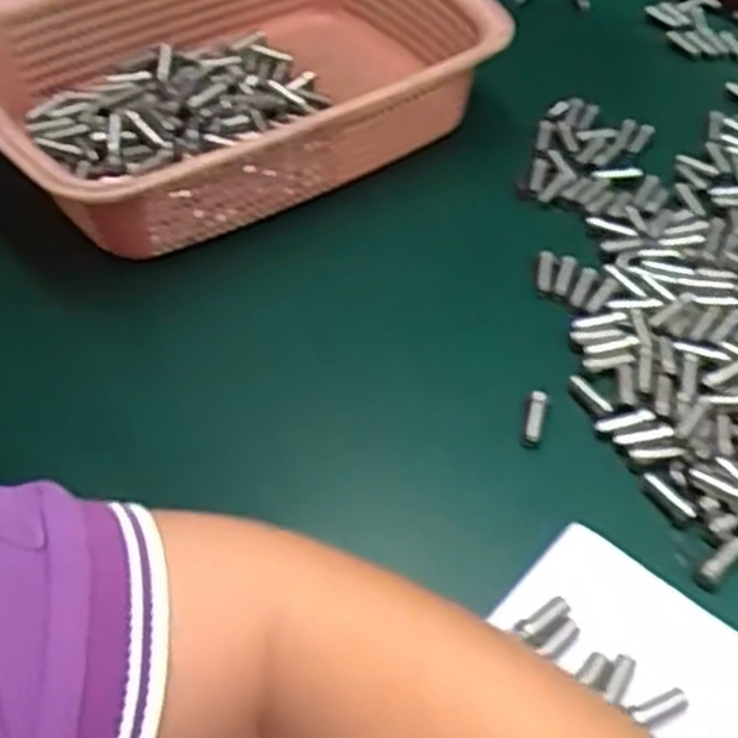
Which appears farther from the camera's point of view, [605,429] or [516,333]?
[516,333]

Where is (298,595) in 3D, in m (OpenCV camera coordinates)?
(-0.020, 0.064, 0.277)

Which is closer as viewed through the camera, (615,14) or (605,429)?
(605,429)

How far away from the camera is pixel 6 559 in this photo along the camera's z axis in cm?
23.6

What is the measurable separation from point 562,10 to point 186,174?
1.322ft

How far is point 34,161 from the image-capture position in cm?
47.0

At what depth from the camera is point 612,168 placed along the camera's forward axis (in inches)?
23.01

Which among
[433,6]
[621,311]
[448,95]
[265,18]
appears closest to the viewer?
[621,311]

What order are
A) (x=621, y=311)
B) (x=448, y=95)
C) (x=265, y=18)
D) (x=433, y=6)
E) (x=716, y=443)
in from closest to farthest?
(x=716, y=443)
(x=621, y=311)
(x=448, y=95)
(x=433, y=6)
(x=265, y=18)

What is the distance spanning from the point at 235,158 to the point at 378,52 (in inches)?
9.14

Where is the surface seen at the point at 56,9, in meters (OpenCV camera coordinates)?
(-0.203, -0.235, 0.627)

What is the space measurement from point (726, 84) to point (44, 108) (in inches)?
17.95

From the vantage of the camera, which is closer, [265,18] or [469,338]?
[469,338]

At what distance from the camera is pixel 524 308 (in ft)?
1.738

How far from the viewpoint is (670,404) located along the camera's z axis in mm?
455

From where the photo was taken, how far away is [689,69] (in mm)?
669

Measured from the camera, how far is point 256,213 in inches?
21.57

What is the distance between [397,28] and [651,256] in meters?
0.261

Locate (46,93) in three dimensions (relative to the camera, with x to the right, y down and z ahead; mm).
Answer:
(-213, -183, 640)

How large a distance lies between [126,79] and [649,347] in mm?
385

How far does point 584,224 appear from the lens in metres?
0.557

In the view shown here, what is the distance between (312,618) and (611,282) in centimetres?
30.1

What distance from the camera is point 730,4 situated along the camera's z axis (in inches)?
28.14
